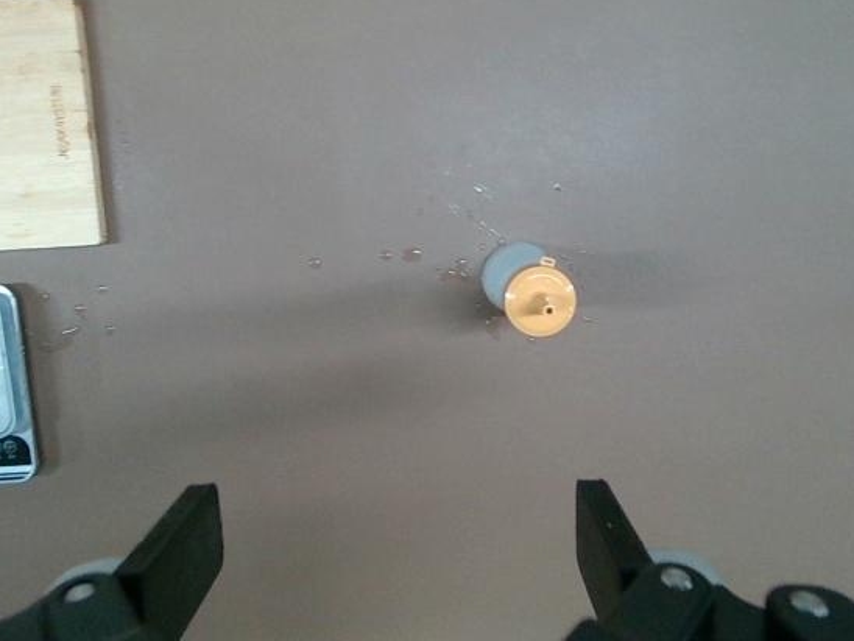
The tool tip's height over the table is 448 millimetres.
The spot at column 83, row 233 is 17 millimetres above the table.
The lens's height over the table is 604 millimetres.
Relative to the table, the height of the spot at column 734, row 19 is 0 millimetres.
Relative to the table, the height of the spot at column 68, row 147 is 16 millimetres.
